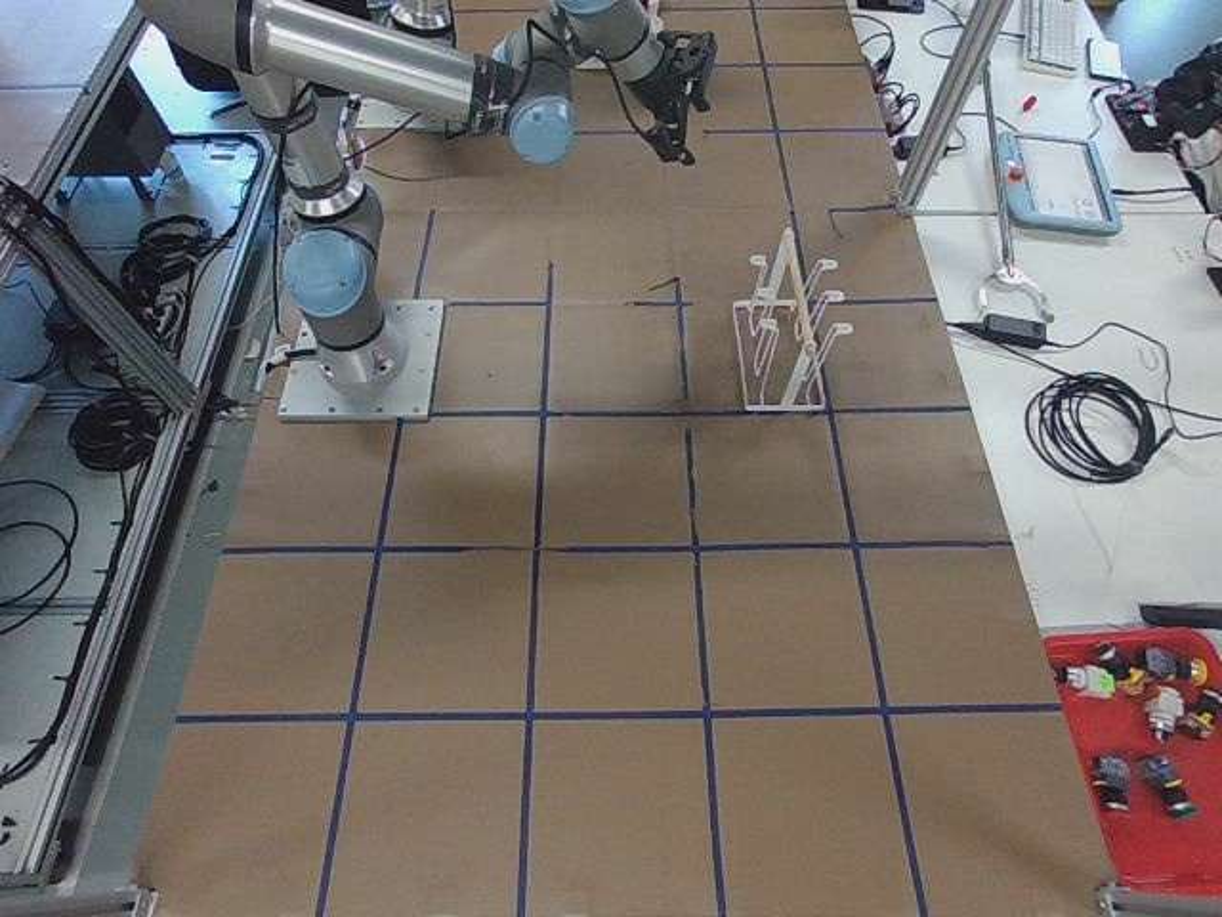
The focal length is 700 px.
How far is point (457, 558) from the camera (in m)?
1.058
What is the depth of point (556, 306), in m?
1.296
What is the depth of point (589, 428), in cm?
116.3
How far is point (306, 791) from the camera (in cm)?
90.4
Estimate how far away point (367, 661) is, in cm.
98.1
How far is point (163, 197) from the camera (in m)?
2.400
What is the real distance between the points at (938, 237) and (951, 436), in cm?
55.1
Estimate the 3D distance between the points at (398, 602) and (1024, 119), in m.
1.751
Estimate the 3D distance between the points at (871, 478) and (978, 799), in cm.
45.8
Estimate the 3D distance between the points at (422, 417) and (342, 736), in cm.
50.0
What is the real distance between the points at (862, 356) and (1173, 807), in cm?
76.5
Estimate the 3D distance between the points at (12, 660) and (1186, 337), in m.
2.594
